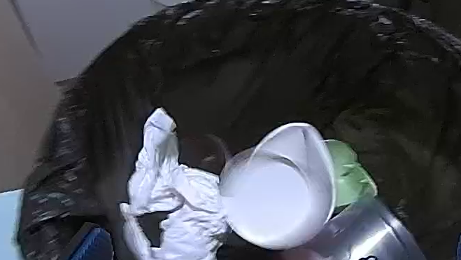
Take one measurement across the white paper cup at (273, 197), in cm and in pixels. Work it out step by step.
Physical span ≈ 7.0 cm
Endpoints: (230, 227), (332, 158)
Apparent span = √((332 - 230)² + (227 - 158)²) = 123 px
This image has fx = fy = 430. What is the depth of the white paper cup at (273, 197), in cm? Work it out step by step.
Distance = focal length × physical span / apparent span = 430 × 7.0 / 123 = 24.5 cm
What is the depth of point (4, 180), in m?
0.574
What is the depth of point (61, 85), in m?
1.385
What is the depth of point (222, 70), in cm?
31.2
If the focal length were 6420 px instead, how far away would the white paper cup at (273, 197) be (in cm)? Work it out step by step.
Distance = focal length × physical span / apparent span = 6420 × 7.0 / 123 = 365.4 cm
